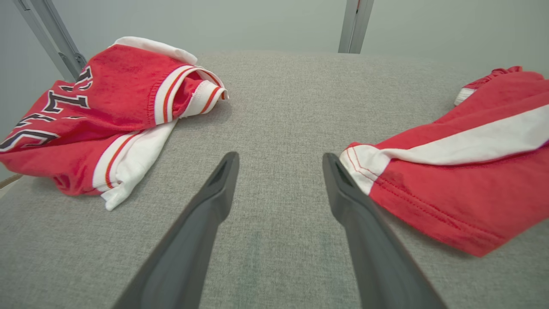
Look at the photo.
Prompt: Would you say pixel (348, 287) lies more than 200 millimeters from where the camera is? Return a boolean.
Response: False

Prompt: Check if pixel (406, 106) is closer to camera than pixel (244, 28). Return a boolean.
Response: True

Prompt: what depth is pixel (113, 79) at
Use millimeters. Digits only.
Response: 200

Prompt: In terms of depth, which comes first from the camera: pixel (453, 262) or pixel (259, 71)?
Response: pixel (453, 262)

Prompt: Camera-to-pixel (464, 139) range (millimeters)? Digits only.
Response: 165

